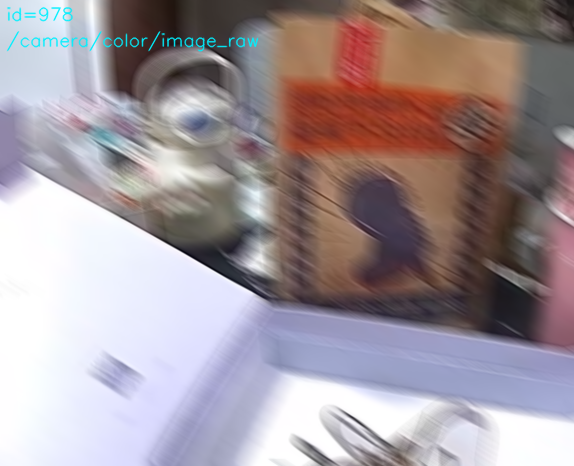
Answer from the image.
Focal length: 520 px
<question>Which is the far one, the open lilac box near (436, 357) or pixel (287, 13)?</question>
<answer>pixel (287, 13)</answer>
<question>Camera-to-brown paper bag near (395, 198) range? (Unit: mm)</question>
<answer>327</answer>
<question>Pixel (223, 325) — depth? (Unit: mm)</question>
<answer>313</answer>
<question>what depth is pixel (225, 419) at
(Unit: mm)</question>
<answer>294</answer>
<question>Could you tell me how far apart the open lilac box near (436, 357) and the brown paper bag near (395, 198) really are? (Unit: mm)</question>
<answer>106</answer>
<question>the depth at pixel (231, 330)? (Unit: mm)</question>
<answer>311</answer>
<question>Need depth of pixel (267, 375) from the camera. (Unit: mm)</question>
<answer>354</answer>
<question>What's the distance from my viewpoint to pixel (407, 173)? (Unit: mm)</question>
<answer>320</answer>
